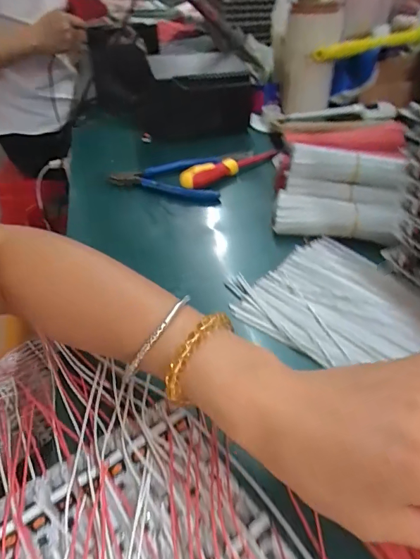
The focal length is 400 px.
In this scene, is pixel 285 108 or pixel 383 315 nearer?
pixel 383 315

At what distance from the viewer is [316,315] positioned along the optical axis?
317mm

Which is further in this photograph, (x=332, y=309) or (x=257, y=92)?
(x=257, y=92)

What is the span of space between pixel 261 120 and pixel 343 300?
0.35m

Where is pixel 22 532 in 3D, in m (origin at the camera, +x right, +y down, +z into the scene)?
(-0.096, 0.129, 0.202)

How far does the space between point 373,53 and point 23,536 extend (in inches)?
24.24

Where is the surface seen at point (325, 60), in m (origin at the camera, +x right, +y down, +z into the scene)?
(0.152, -0.289, 0.522)

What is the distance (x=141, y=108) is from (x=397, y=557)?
21.99 inches

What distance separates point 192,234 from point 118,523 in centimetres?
28.6

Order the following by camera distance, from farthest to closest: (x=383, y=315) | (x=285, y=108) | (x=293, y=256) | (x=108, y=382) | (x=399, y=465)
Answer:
(x=285, y=108), (x=293, y=256), (x=383, y=315), (x=108, y=382), (x=399, y=465)

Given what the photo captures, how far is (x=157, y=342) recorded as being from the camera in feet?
0.70

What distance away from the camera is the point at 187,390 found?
0.20 metres

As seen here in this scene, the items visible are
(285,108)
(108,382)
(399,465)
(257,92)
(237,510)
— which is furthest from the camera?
(285,108)

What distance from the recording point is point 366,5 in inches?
23.76

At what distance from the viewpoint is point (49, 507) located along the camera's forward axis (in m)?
0.21

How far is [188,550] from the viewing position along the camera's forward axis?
202mm

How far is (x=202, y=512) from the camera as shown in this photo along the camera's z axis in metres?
0.22

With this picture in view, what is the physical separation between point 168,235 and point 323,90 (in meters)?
0.33

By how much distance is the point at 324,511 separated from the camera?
0.17 m

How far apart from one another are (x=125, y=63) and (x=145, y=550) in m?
0.68

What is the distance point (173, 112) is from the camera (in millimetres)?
549

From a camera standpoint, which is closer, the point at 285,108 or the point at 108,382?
the point at 108,382

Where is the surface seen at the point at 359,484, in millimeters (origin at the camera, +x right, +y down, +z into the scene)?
(60, 83, 159)
